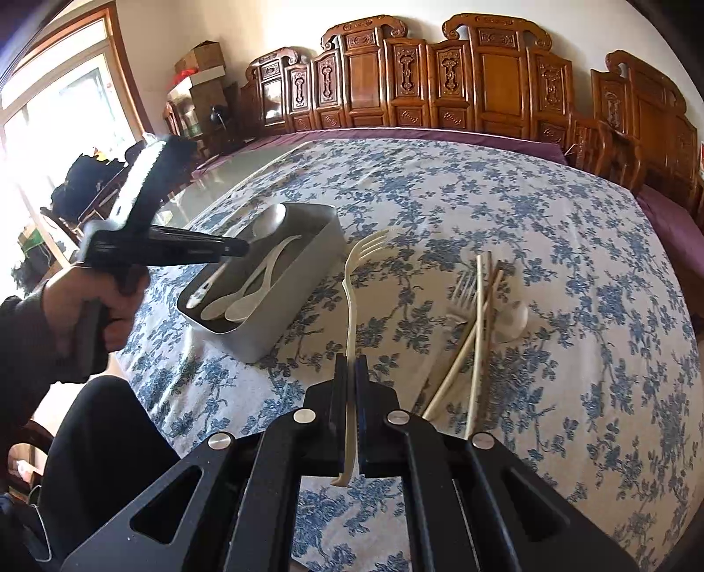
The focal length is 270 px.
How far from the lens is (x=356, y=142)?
26.72 inches

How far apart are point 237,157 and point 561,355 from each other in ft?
3.76

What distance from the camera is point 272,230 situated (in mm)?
353

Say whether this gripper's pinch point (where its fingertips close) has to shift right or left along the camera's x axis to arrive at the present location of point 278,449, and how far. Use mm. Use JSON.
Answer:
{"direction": "left", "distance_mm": 20}

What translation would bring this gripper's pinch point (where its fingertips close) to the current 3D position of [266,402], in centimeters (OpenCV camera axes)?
(-7.7, 5.9, 9.5)

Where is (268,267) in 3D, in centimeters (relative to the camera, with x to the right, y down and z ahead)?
(-10.0, -3.6, 32.2)

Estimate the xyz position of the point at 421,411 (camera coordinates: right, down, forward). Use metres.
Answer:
(0.056, 0.090, 0.195)

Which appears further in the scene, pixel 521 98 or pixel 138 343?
pixel 521 98

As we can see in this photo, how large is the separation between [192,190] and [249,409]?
83.9 cm

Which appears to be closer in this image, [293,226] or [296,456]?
[296,456]

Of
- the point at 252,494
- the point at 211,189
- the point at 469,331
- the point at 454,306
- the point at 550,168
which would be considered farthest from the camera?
the point at 211,189

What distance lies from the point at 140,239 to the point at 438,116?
1.34 metres

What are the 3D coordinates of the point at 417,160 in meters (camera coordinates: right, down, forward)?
(0.145, -0.295, 0.520)

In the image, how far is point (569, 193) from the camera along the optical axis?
1.193 ft

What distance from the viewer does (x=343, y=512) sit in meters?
0.15

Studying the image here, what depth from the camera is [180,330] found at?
1.013 ft

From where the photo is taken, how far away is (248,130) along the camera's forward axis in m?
1.68

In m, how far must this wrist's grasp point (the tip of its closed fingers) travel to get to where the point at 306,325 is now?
0.15

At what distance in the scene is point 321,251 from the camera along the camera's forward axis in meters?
0.30

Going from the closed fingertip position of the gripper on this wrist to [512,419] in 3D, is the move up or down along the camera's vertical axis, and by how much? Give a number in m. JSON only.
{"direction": "down", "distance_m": 0.060}

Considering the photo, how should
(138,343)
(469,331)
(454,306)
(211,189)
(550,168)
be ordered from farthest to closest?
(211,189) > (550,168) > (138,343) > (454,306) > (469,331)

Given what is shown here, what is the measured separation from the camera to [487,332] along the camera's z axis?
22.7 centimetres

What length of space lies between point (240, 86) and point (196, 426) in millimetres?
2265

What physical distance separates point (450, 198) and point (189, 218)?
0.60 m

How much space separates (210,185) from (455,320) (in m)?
0.82

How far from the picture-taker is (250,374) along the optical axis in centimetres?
24.7

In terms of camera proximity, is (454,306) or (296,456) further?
(454,306)
